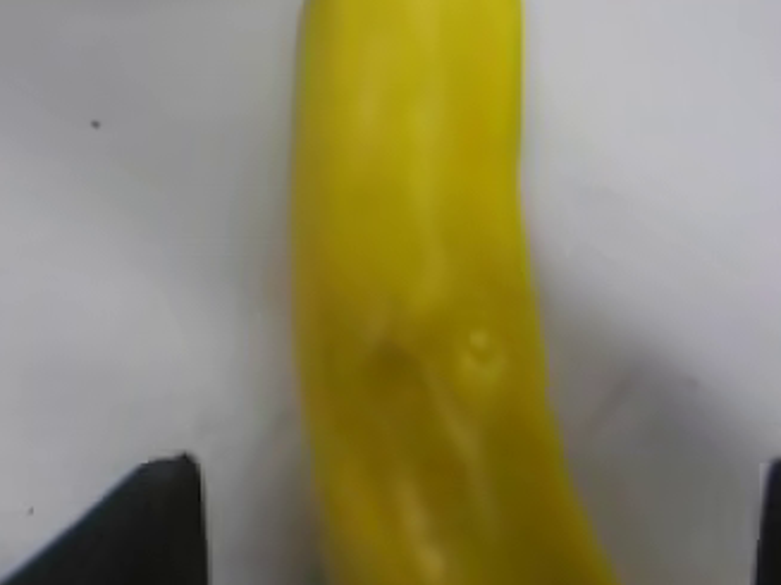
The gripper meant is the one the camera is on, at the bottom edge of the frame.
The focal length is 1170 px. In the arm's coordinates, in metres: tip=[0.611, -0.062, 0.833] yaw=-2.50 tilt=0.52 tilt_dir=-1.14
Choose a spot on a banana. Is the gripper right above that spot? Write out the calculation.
Banana: at (409, 321)
Where the gripper would land: (458, 550)
Offset right in the image: about -0.005 m
Offset up in the image: about 0.028 m
Image right, in the arm's axes = (cos(yaw), sin(yaw)) = (cos(-2.50), sin(-2.50)) = (-0.801, -0.598)
Image up, in the arm's axes = (-sin(yaw), cos(yaw)) = (0.598, -0.801)
Move = offset right * image right + offset up * image up = -0.005 * (-0.801, -0.598) + 0.028 * (0.598, -0.801) = (0.021, -0.019) m
New position = tip + move = (0.611, -0.062) + (0.021, -0.019) = (0.632, -0.081) m
Distance to move = sqrt(0.021^2 + (-0.019)^2) = 0.028 m
Lined up (within 0.02 m)? 0.028 >= 0.02, so no
